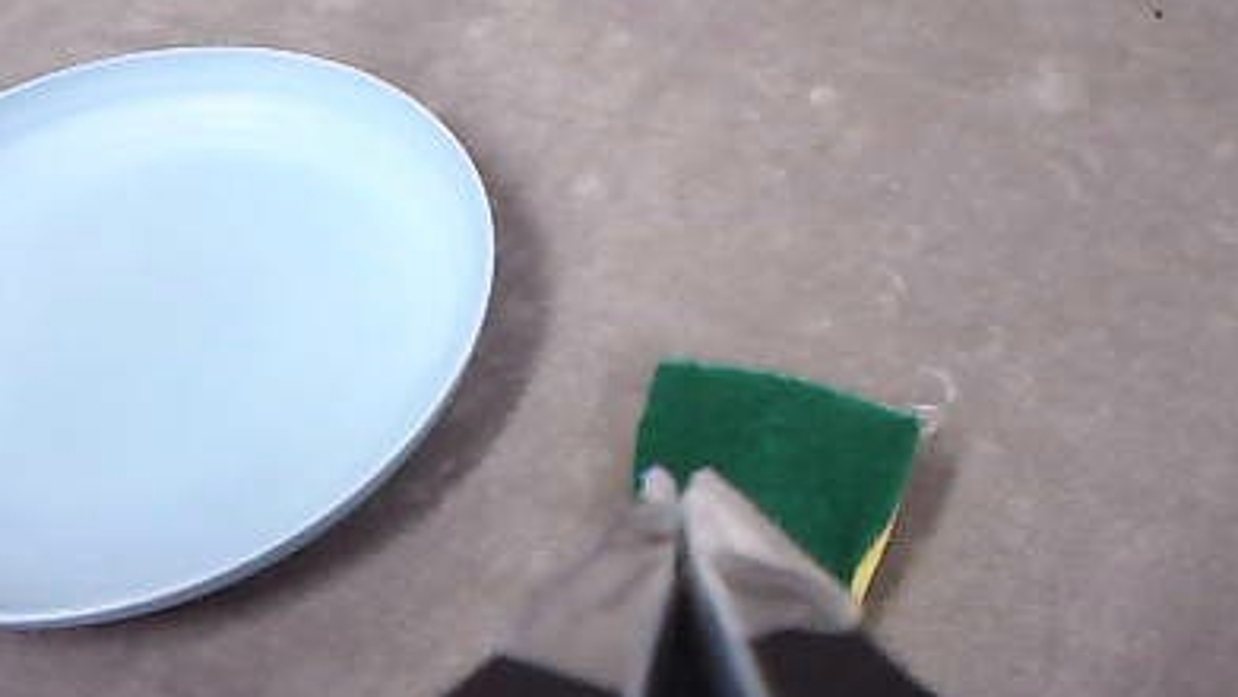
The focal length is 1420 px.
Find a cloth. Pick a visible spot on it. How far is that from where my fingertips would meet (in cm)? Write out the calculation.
Where the fingertips would meet: pixel (682, 521), depth ≈ 13.4 cm
Cloth: pixel (783, 470), depth ≈ 33.3 cm
Ahead = object depth − fingertip depth = 33.3 − 13.4 = 19.9 cm
Right of the fingertips ≈ 2.3 cm
Down from the fingertips ≈ 2.7 cm
Straight-line distance = √(ahead² + right² + down²) = √(19.9² + 2.3² + 2.7²) = 20.2 cm
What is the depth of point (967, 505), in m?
0.366
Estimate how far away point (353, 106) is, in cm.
44.3
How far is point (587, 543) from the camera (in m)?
0.363
